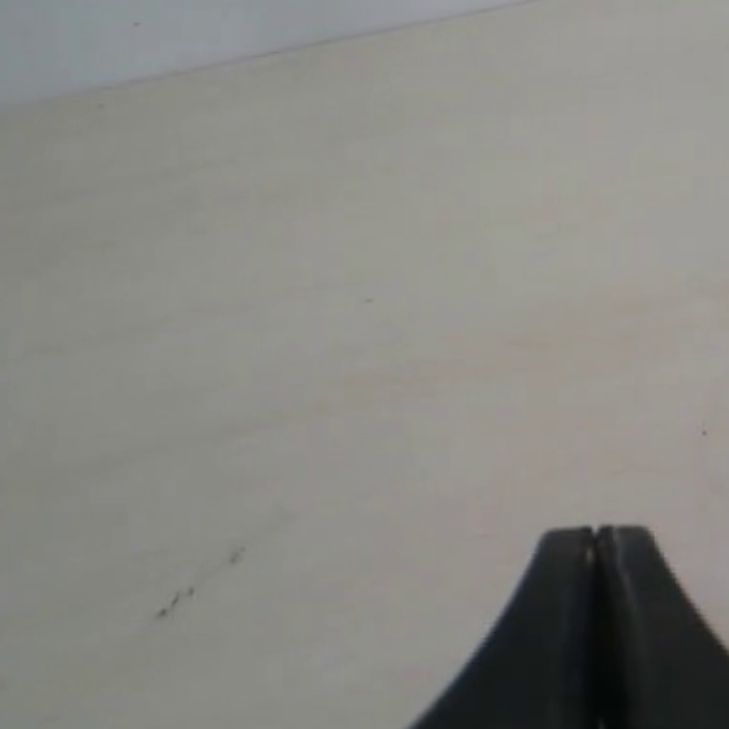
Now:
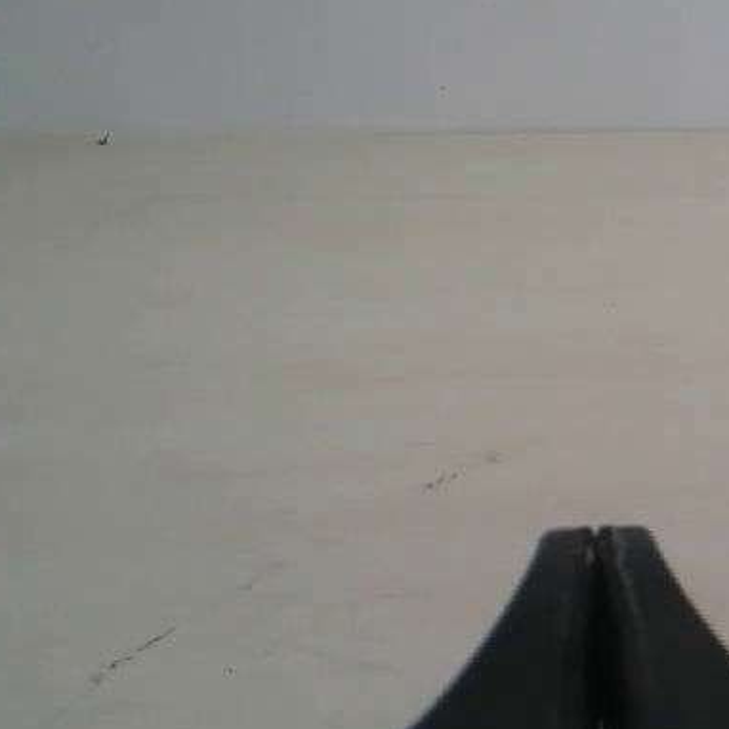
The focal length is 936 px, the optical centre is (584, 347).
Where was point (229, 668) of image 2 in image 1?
out of view
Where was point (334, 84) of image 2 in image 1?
[11, 53]
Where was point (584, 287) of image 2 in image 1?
[343, 284]
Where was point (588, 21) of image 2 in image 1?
out of view
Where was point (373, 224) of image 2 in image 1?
[87, 238]
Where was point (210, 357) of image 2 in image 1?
out of view
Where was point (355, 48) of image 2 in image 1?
[20, 6]
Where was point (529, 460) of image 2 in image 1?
[288, 550]
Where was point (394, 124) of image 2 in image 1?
[101, 84]
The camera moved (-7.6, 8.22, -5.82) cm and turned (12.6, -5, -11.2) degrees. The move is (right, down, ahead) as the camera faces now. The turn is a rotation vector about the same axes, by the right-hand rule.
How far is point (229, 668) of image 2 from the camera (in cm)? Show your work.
In image 1: out of view, so can't triangulate
Depth by eye: about 30.9 cm
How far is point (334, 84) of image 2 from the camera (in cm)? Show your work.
In image 1: (11, 53)
Lens distortion: too large to triangulate
Depth by eye: about 64.6 cm
